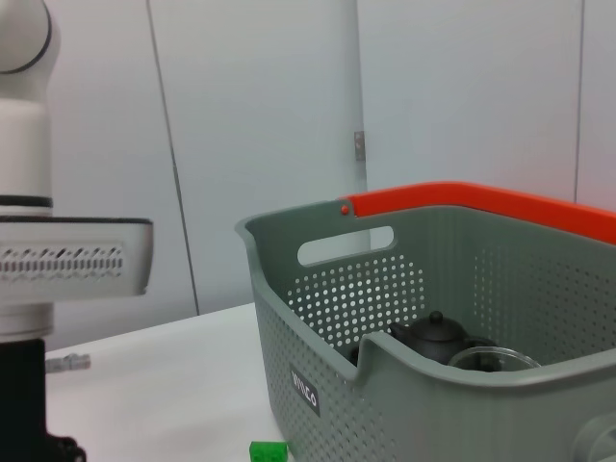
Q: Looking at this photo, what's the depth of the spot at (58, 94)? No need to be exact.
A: about 27 inches
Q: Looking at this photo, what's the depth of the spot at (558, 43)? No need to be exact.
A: about 19 inches
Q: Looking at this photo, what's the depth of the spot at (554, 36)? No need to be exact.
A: about 19 inches
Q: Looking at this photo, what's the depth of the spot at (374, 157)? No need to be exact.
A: about 31 inches
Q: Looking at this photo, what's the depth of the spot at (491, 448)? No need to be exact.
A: about 10 inches
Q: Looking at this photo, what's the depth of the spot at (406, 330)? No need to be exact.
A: about 24 inches
